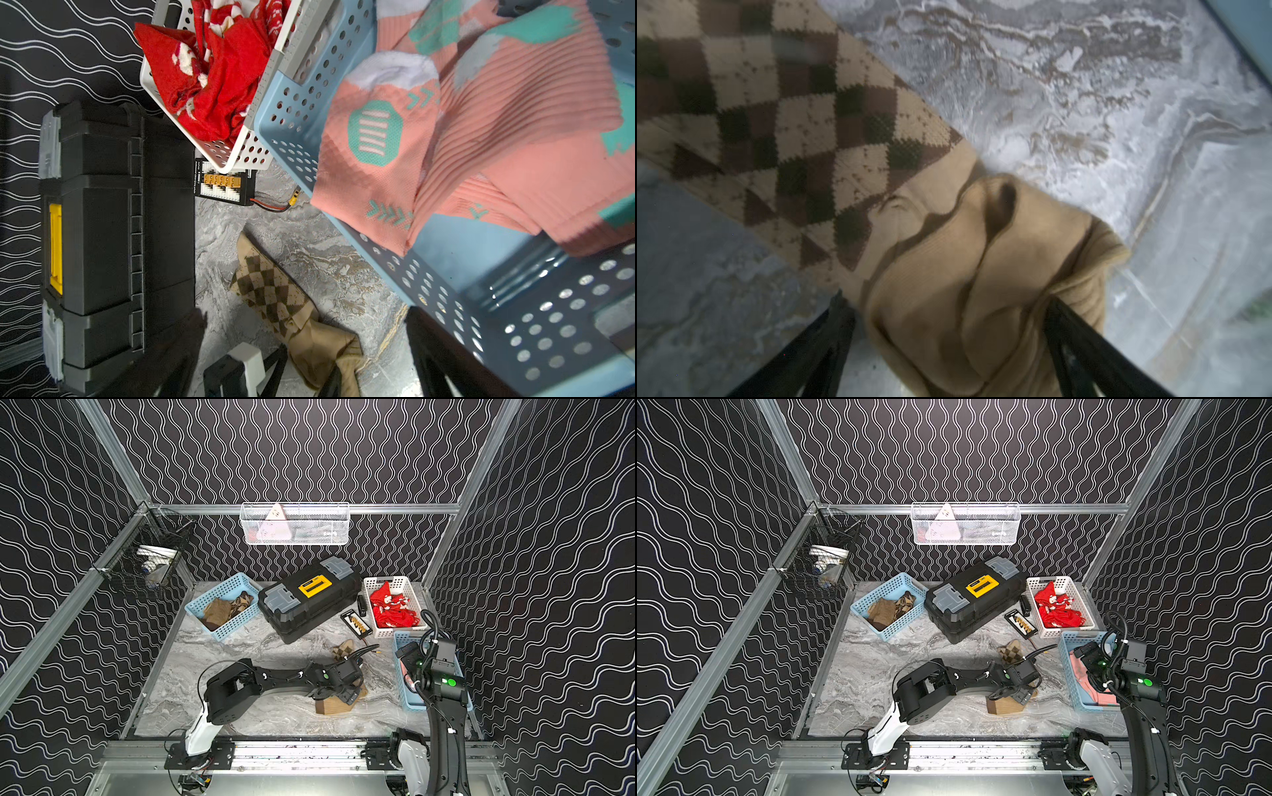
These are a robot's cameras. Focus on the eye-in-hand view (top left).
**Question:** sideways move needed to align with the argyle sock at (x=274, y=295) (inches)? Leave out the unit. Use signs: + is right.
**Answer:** -1.9

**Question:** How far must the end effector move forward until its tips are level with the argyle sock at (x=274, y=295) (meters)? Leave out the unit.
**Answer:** 0.162

